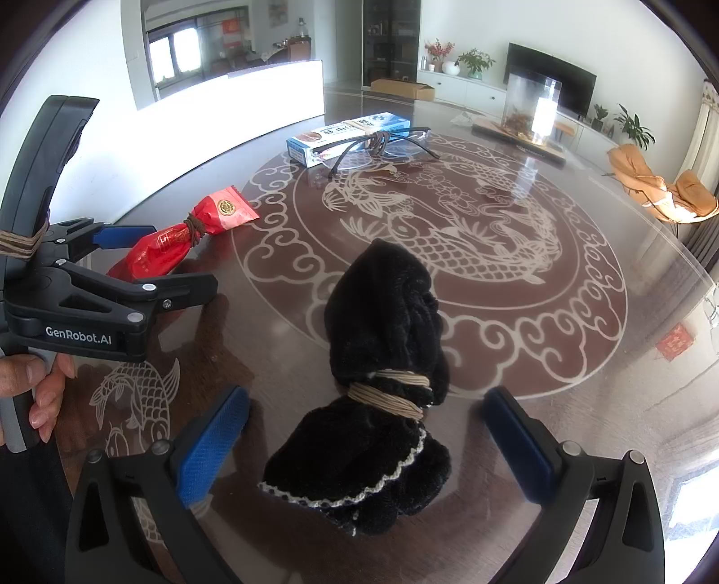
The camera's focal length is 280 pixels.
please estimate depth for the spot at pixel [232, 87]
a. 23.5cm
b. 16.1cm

a

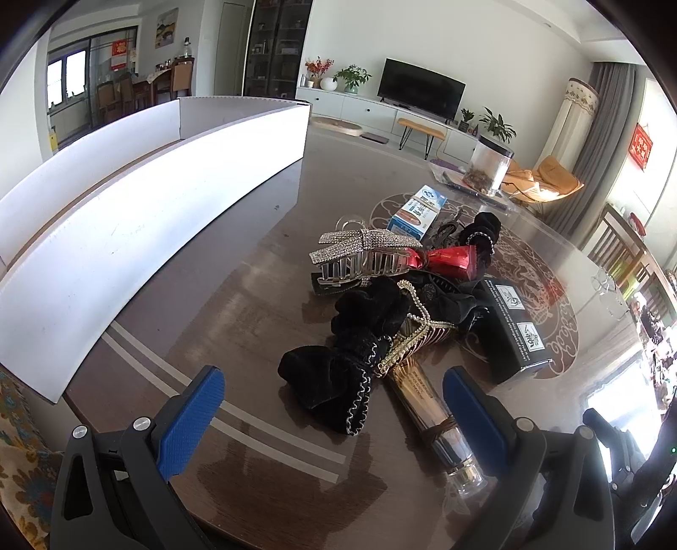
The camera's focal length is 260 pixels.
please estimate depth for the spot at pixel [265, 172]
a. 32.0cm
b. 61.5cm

a

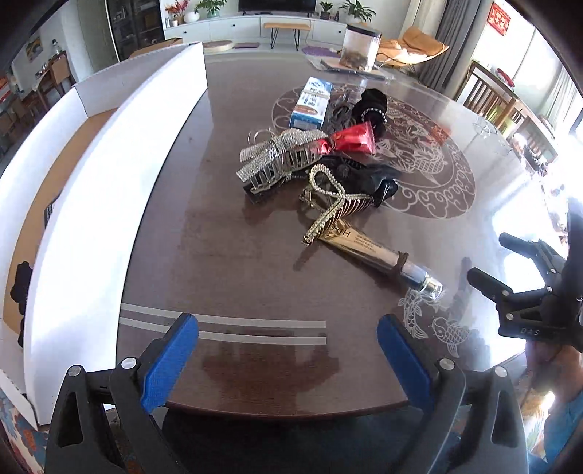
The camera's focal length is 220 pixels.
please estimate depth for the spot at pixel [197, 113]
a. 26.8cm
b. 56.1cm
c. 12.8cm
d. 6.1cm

a

